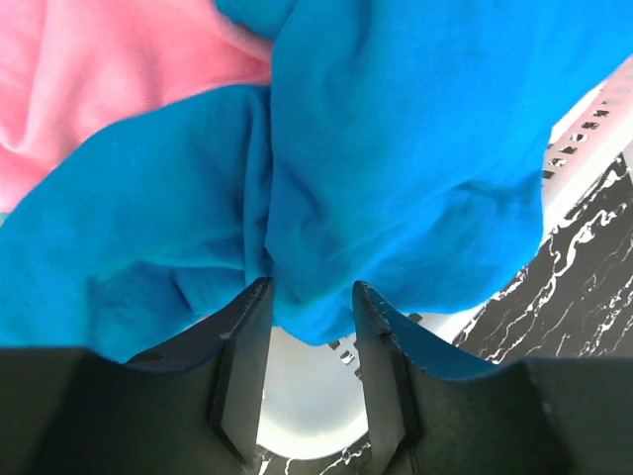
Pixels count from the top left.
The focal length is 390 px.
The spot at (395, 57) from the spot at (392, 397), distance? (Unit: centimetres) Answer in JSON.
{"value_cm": 9.5}
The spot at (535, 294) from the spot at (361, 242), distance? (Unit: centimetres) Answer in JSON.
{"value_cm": 32.7}
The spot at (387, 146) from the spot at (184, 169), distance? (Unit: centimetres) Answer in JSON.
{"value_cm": 6.8}
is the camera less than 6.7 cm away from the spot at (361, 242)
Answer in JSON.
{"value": false}
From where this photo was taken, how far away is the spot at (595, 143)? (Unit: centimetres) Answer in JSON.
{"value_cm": 21.7}
